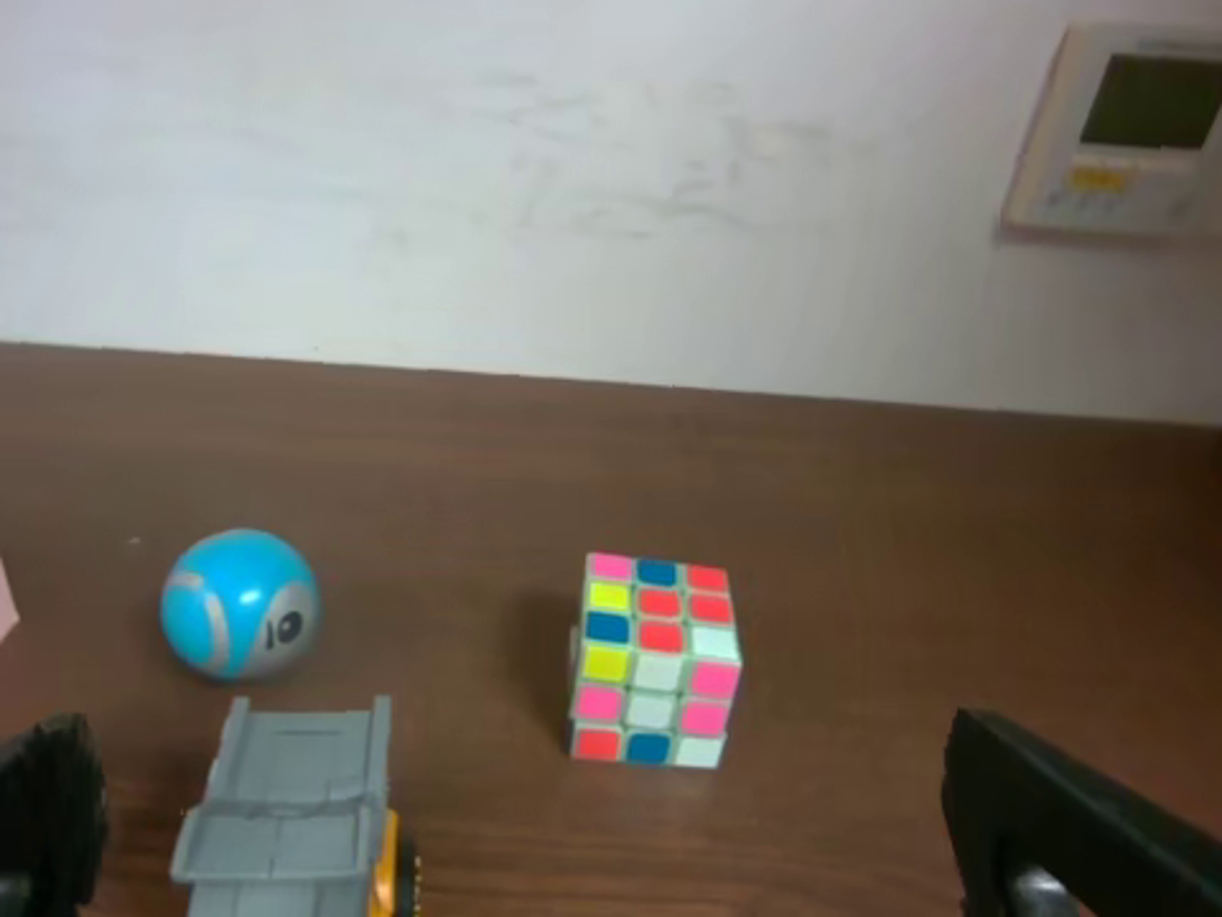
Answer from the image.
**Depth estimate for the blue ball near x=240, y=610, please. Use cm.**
Depth: 30.6 centimeters.

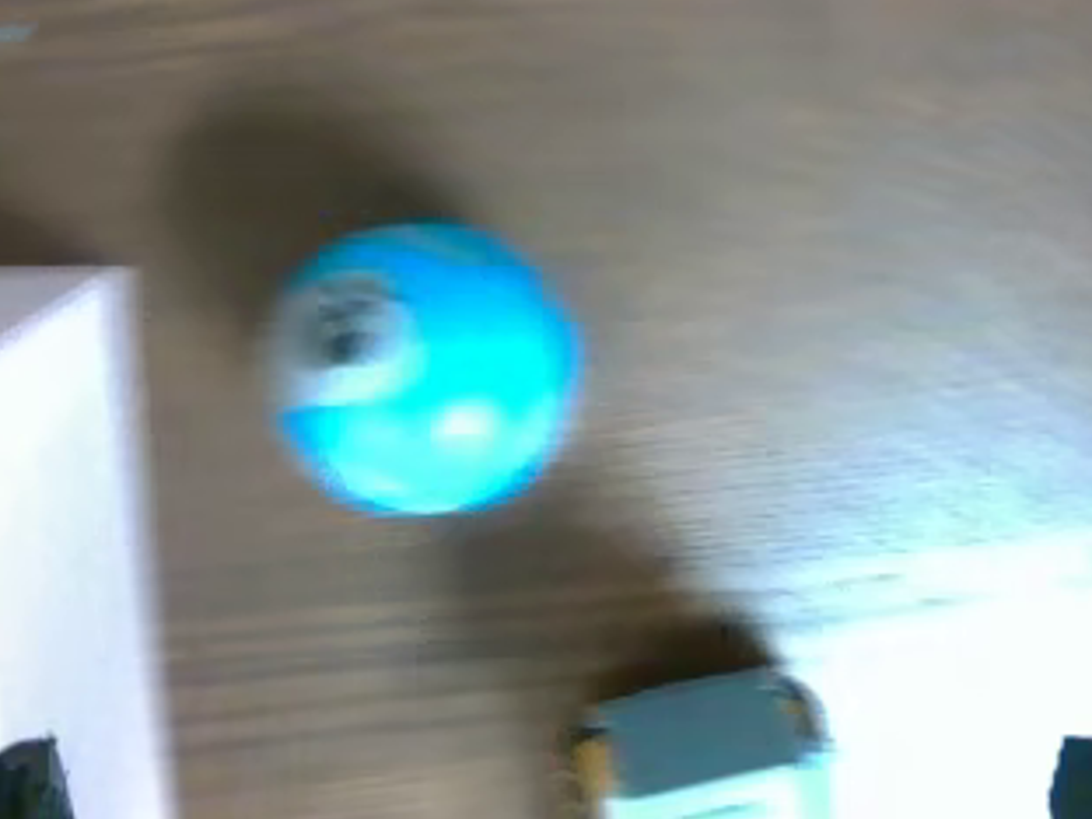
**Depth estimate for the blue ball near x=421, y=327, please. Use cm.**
Depth: 20.8 centimeters.

